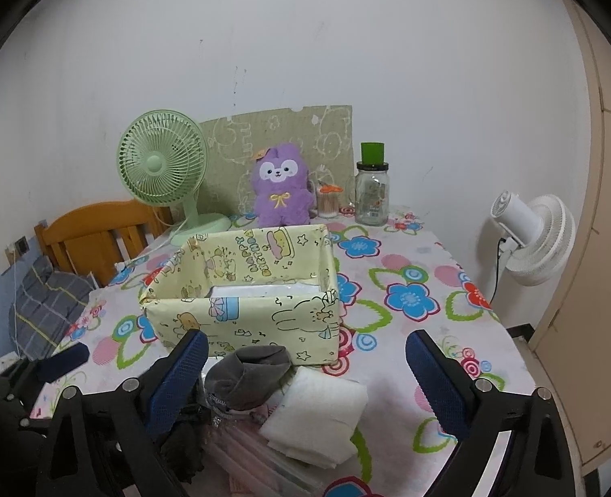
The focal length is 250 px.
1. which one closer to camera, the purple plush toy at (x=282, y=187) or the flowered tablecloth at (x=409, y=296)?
flowered tablecloth
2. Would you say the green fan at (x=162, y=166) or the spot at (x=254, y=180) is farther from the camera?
spot at (x=254, y=180)
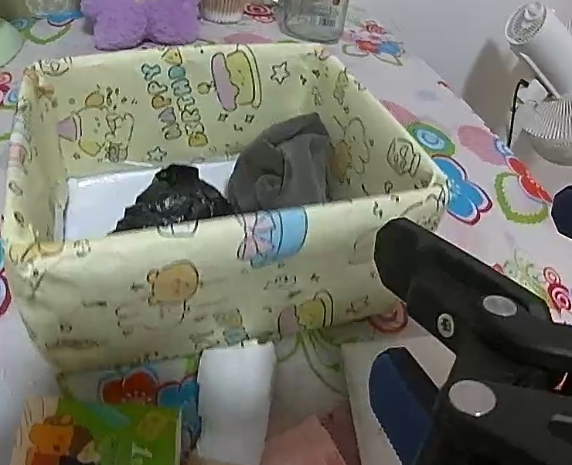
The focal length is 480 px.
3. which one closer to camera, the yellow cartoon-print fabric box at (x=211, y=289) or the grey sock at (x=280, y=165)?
yellow cartoon-print fabric box
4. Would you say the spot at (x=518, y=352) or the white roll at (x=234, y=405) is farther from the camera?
white roll at (x=234, y=405)
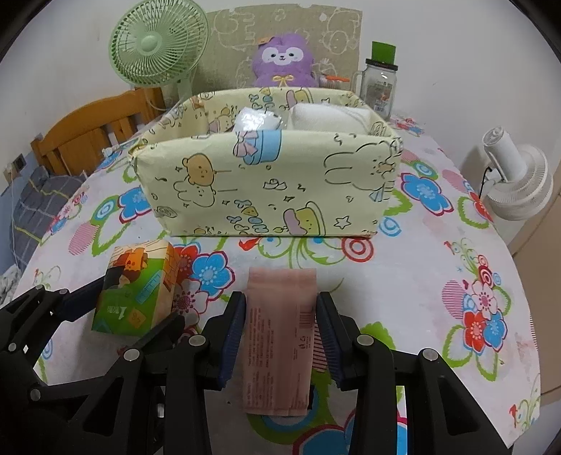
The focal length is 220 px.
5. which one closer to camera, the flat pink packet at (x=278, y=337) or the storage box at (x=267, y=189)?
flat pink packet
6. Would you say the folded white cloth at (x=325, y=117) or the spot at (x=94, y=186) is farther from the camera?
spot at (x=94, y=186)
